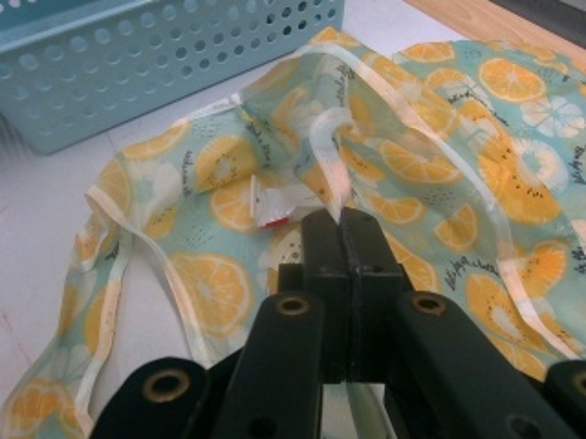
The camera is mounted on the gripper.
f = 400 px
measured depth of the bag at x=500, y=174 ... 188 millimeters.
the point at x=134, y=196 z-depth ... 223 millimeters.
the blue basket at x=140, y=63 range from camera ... 274 millimeters.
